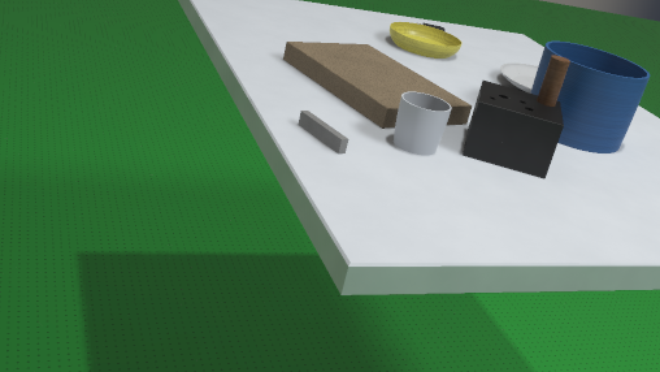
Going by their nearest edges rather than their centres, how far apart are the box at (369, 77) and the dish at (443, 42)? About 11.5 cm.
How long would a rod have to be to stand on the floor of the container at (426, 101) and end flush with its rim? About 4.3 cm.
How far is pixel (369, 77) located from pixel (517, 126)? About 20.7 cm.
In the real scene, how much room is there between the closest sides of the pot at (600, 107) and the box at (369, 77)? About 9.7 cm.
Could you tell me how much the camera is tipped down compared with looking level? About 25 degrees.
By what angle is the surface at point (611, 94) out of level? About 89 degrees.
